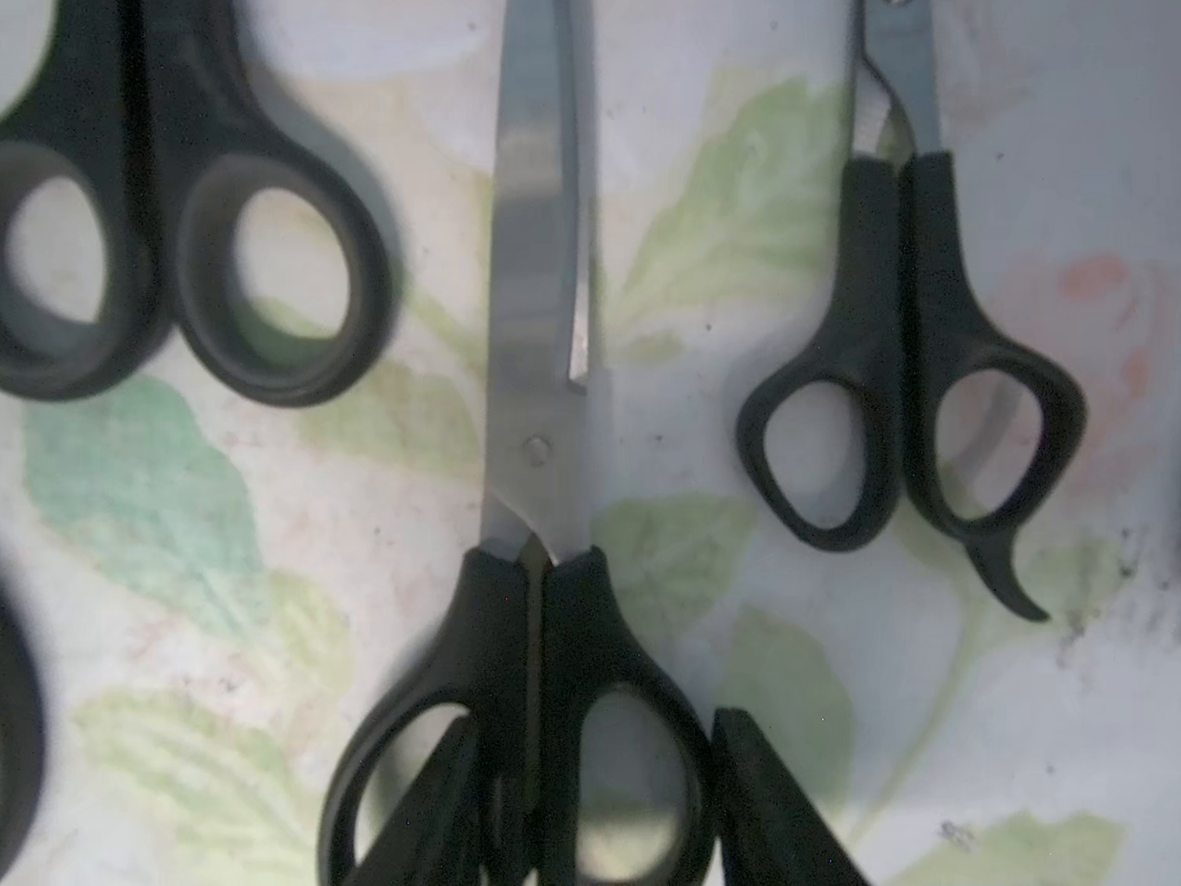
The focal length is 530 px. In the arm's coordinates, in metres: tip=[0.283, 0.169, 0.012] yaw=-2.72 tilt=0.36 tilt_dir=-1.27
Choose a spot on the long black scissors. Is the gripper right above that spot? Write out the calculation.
Long black scissors: at (136, 115)
Going straight down, the gripper lands at: (586, 730)
Gap right in the picture: about -0.067 m
Gap up in the picture: about 0.095 m
Picture right, in the arm's axes = (cos(yaw), sin(yaw)) = (cos(-2.72), sin(-2.72)) = (-0.912, -0.409)
Picture up, in the arm's axes = (-sin(yaw), cos(yaw)) = (0.409, -0.912)
Move = gap right * picture right + gap up * picture up = -0.067 * (-0.912, -0.409) + 0.095 * (0.409, -0.912) = (0.100, -0.059) m
Goal = tip + move = (0.283, 0.169) + (0.100, -0.059) = (0.383, 0.110) m
Length of the move = sqrt(0.100^2 + (-0.059)^2) = 0.116 m
Lined up (within 0.02 m)? 0.116 >= 0.02, so no
